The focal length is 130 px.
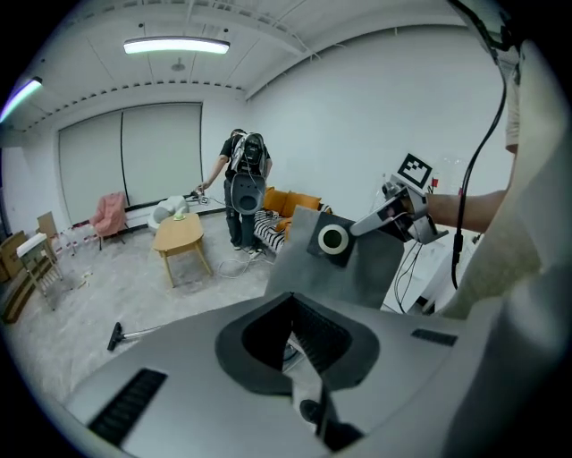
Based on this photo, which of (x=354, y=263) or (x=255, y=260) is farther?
(x=255, y=260)

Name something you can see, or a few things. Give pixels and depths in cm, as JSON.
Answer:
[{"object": "table", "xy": [178, 235], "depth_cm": 111.8}, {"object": "person", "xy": [233, 224], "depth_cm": 172.3}, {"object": "sofa", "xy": [287, 207], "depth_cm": 182.8}]

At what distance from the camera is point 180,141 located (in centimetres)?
212.8

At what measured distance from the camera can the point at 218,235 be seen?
2075mm

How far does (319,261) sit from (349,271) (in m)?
0.069

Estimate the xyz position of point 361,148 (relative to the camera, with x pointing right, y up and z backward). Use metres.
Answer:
(0.772, 0.833, -1.199)

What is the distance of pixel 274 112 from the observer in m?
1.969

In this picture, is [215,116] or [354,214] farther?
[215,116]

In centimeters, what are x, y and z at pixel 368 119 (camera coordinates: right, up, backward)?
(82.7, 111.6, -103.9)

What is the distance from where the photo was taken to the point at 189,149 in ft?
7.577

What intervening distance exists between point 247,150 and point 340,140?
1.054 metres

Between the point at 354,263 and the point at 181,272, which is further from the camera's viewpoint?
the point at 181,272

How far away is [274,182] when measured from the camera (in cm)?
239.4

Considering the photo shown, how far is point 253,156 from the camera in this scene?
132.1 cm

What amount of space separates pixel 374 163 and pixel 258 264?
1669mm

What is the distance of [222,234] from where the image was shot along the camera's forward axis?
209.9 cm

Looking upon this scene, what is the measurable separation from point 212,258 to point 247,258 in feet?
1.455

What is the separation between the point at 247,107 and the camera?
251.3 centimetres
